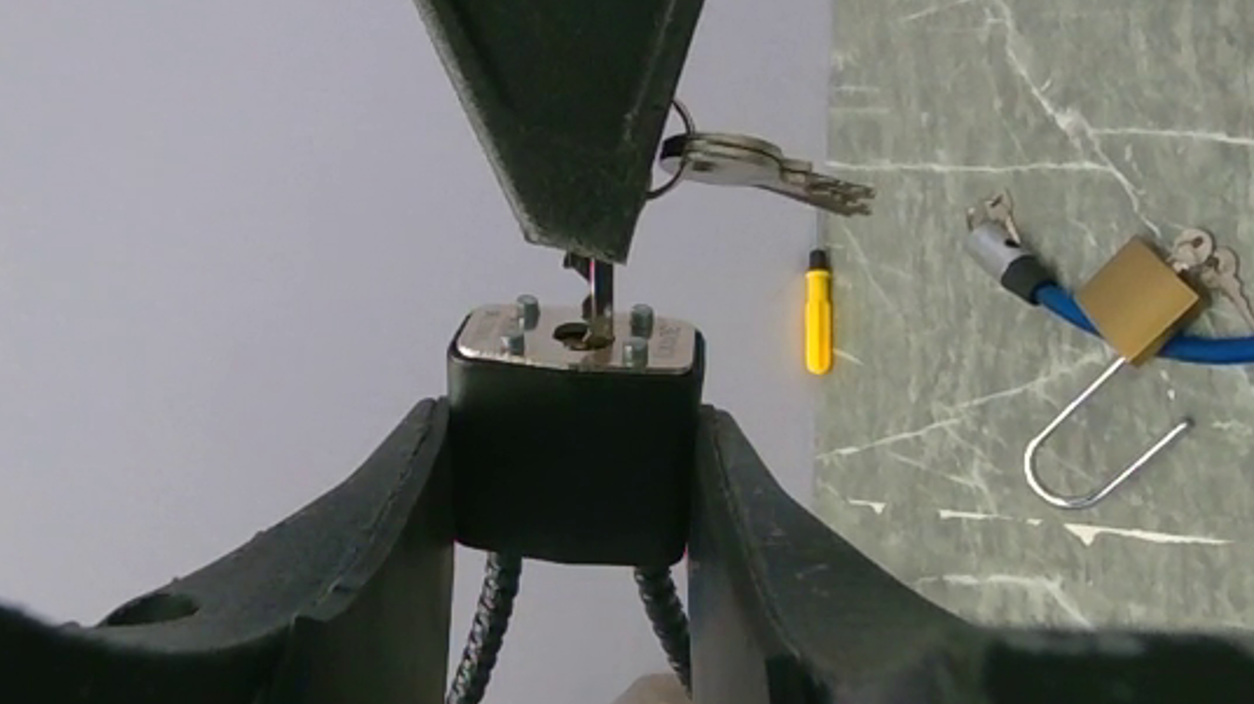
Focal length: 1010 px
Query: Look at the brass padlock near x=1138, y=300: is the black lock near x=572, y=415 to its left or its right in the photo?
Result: Left
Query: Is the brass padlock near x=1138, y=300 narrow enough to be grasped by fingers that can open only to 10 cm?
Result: Yes
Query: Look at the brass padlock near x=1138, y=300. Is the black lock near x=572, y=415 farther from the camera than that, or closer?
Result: Closer
